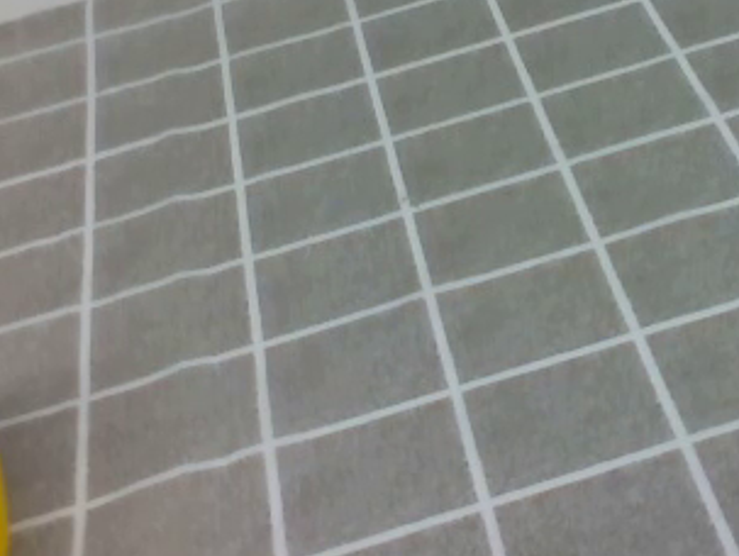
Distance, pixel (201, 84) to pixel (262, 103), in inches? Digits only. 1.0
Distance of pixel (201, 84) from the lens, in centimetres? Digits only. 44.5
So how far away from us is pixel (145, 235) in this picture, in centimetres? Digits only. 39.8
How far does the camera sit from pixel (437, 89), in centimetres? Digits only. 41.4
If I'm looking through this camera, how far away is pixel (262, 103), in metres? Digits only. 0.430
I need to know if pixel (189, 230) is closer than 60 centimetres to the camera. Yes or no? Yes.
